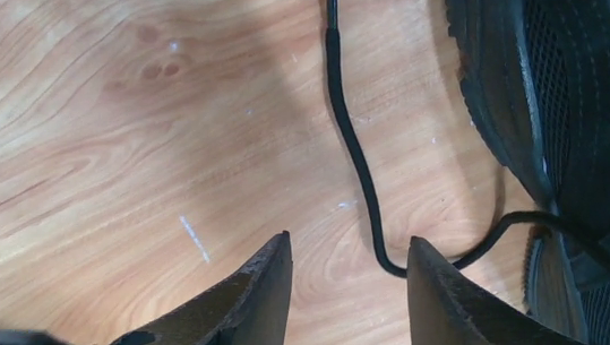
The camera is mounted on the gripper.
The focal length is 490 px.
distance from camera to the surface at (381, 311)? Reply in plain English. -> Seen from the camera, the surface at (381, 311) lies at a depth of 21.0 cm.
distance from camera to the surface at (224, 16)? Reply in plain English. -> Seen from the camera, the surface at (224, 16) lies at a depth of 13.9 cm.
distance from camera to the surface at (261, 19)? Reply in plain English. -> Seen from the camera, the surface at (261, 19) lies at a depth of 14.0 cm.
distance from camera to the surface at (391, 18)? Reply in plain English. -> Seen from the camera, the surface at (391, 18) lies at a depth of 14.4 cm.
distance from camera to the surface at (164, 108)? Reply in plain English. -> Seen from the camera, the surface at (164, 108) lies at a depth of 15.1 cm.
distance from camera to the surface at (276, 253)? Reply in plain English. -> Seen from the camera, the surface at (276, 253) lies at a depth of 12.5 cm.
